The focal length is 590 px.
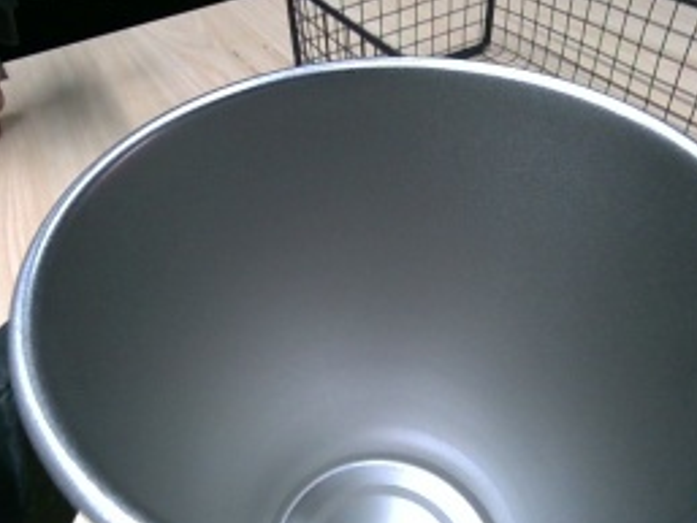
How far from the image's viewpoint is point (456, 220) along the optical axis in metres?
0.11

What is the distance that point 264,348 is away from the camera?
115mm

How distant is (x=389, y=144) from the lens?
0.346ft

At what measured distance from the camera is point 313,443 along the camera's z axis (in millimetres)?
130

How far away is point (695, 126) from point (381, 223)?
29.7cm

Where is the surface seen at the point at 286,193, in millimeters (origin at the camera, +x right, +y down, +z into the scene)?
(-11, -12, 106)

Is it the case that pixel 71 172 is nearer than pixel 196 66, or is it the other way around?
pixel 71 172

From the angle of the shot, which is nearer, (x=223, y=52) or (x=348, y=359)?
(x=348, y=359)

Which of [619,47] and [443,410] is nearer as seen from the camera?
[443,410]

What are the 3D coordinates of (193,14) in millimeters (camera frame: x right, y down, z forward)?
(-139, -221, 514)

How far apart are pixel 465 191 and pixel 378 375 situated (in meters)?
0.05

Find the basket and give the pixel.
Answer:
[657,74]

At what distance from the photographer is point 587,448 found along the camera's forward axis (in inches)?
3.83

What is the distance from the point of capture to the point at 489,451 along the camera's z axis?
12.1cm

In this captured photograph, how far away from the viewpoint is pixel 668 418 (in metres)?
0.08

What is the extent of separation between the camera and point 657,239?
8.8 cm
